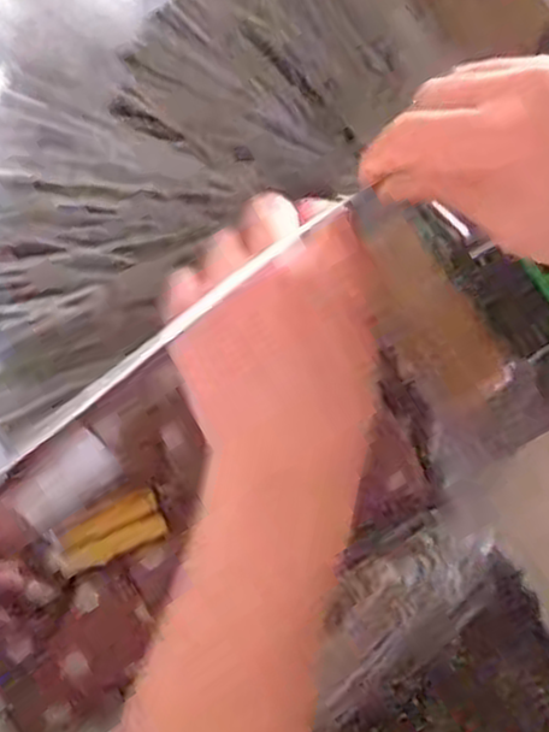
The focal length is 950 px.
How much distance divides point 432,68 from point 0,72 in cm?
26.2

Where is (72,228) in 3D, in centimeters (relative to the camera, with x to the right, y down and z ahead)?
(-9.6, -6.6, 45.2)

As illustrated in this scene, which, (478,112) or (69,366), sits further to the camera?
(69,366)

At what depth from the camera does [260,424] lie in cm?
33.3

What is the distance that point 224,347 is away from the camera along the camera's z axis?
1.083 ft

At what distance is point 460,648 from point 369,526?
0.236ft

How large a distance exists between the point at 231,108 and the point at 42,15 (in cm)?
10.8

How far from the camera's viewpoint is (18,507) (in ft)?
1.416

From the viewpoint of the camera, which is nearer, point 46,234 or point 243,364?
point 243,364

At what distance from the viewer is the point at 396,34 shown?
21.79 inches

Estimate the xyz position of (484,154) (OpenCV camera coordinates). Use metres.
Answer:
(0.072, -0.073, 0.323)

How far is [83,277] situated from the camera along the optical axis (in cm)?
46.0

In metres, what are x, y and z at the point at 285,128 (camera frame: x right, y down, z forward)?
(0.006, -0.129, 0.512)

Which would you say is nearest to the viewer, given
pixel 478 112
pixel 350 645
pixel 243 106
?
pixel 478 112

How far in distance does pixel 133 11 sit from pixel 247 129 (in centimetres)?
8.7

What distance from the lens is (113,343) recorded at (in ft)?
1.552

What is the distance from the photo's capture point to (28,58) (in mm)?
424

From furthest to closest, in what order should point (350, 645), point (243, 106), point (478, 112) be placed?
1. point (243, 106)
2. point (350, 645)
3. point (478, 112)

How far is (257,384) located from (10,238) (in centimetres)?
16.5

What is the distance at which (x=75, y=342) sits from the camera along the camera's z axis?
1.515 ft

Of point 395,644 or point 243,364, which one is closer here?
point 243,364

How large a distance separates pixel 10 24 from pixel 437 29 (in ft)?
0.824

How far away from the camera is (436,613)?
17.79 inches
